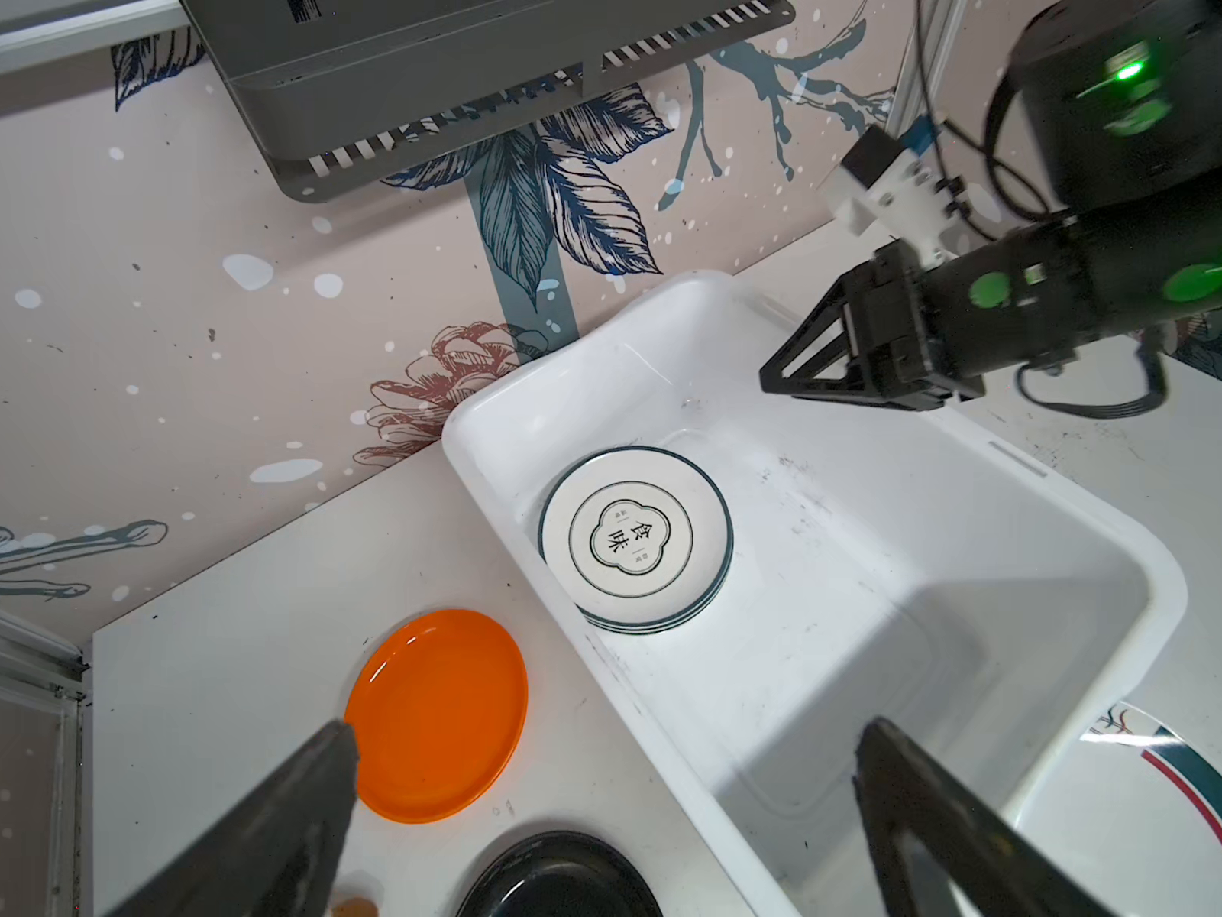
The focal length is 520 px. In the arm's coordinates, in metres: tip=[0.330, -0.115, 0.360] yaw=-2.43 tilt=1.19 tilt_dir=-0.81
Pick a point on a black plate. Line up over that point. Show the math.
Black plate: at (558, 876)
Spot straight below the gripper: (656, 881)
Gap right in the picture ≈ -0.067 m
Gap up in the picture ≈ 0.002 m
Picture right, in the arm's axes = (cos(yaw), sin(yaw)) = (cos(-2.43), sin(-2.43)) = (-0.757, -0.653)
Picture up, in the arm's axes = (-sin(yaw), cos(yaw)) = (0.653, -0.757)
Move = gap right × picture right + gap up × picture up = -0.067 × (-0.757, -0.653) + 0.002 × (0.653, -0.757) = (0.052, 0.042) m
Target = tip + move = (0.330, -0.115) + (0.052, 0.042) = (0.382, -0.073) m
Distance to move = √(0.052² + 0.042²) = 0.067 m
Lined up before moving (within 0.02 m)? 0.067 ≥ 0.02, so no
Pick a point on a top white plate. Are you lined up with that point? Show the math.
Top white plate: at (635, 539)
Spot straight below the gripper: (656, 881)
Gap right in the picture ≈ -0.002 m
Gap up in the picture ≈ 0.242 m
Picture right, in the arm's axes = (cos(yaw), sin(yaw)) = (cos(-2.43), sin(-2.43)) = (-0.757, -0.653)
Picture up, in the arm's axes = (-sin(yaw), cos(yaw)) = (0.653, -0.757)
Move = gap right × picture right + gap up × picture up = -0.002 × (-0.757, -0.653) + 0.242 × (0.653, -0.757) = (0.160, -0.182) m
Target = tip + move = (0.330, -0.115) + (0.160, -0.182) = (0.490, -0.297) m
Distance to move = √(0.160² + (-0.182)²) = 0.242 m
Lined up (within 0.02 m)? 0.242 ≥ 0.02, so no
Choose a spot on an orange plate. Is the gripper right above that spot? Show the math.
Orange plate: at (436, 704)
Spot straight below the gripper: (656, 881)
Gap right in the picture ≈ -0.174 m
Gap up in the picture ≈ 0.111 m
Picture right, in the arm's axes = (cos(yaw), sin(yaw)) = (cos(-2.43), sin(-2.43)) = (-0.757, -0.653)
Picture up, in the arm's axes = (-sin(yaw), cos(yaw)) = (0.653, -0.757)
Move = gap right × picture right + gap up × picture up = -0.174 × (-0.757, -0.653) + 0.111 × (0.653, -0.757) = (0.204, 0.030) m
Target = tip + move = (0.330, -0.115) + (0.204, 0.030) = (0.534, -0.085) m
Distance to move = √(0.204² + 0.030²) = 0.206 m
Lined up (within 0.02 m)? 0.206 ≥ 0.02, so no
